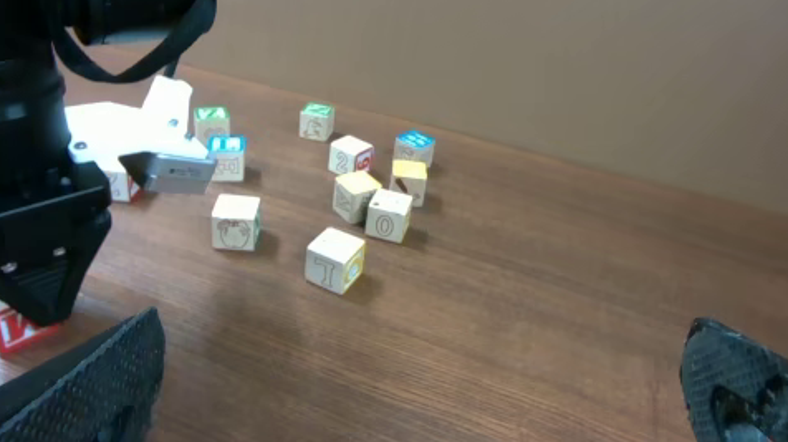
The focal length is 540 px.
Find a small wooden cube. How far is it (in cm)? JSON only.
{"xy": [235, 212], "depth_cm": 38.5}
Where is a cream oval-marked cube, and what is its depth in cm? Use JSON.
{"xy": [335, 264], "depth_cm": 35.6}
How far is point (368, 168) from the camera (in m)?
0.52
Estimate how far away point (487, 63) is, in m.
0.61
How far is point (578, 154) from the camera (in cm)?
61.7
